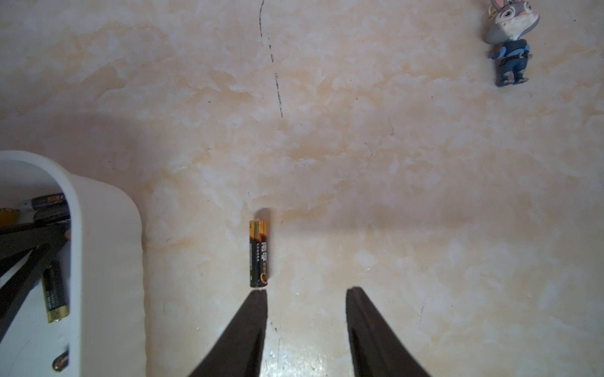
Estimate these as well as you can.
<question>Need depth of the rabbit figurine at (511,42) from the camera.
(A) 19 centimeters (B) 11 centimeters</question>
<answer>(A)</answer>
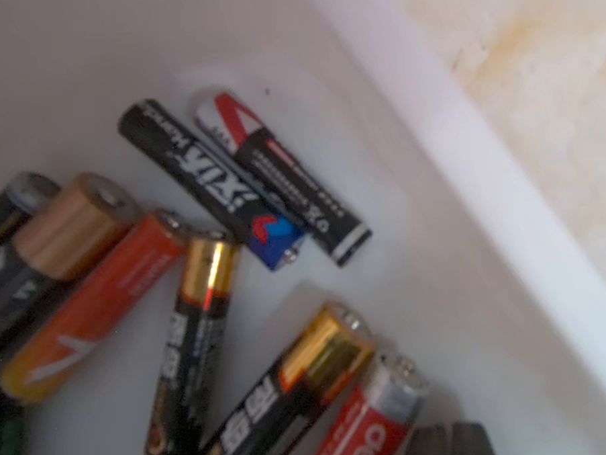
<question>Need depth of the batteries at (205,345) from the camera.
(A) 62 centimeters (B) 34 centimeters (C) 19 centimeters (D) 10 centimeters</question>
<answer>(D)</answer>
